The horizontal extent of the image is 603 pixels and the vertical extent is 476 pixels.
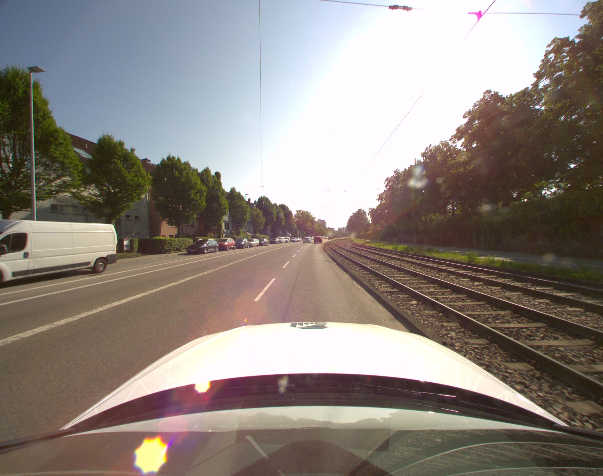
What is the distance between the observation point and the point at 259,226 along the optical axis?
54.2 meters

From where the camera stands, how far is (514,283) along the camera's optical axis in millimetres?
6355

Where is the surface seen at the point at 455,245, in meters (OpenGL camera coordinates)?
(15.05, -0.88, -22.62)

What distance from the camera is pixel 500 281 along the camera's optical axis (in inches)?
269

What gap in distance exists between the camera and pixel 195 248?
72.1 feet

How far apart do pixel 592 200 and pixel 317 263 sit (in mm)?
13345

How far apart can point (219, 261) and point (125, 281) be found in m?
6.46

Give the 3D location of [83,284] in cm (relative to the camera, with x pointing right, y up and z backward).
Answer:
(-814, -173, -824)

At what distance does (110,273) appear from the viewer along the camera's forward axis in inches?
438

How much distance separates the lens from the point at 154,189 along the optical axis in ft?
79.9

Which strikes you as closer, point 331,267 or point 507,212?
point 331,267

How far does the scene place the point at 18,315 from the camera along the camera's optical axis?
4751 millimetres

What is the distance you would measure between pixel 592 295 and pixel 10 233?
58.8ft

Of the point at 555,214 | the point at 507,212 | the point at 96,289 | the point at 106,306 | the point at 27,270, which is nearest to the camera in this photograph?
the point at 106,306

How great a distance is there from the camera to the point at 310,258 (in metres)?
15.7

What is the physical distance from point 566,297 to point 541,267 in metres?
4.09

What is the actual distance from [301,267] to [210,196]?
2475 cm

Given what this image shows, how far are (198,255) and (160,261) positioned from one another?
15.0 feet

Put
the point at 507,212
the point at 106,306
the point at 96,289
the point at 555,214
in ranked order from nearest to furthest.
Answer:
the point at 106,306 < the point at 96,289 < the point at 555,214 < the point at 507,212

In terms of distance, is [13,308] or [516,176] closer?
[13,308]

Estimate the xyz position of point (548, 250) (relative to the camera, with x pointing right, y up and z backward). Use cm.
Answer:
(1405, -78, -1305)

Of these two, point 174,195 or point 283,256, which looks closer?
point 283,256

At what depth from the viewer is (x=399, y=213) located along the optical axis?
48.2 meters
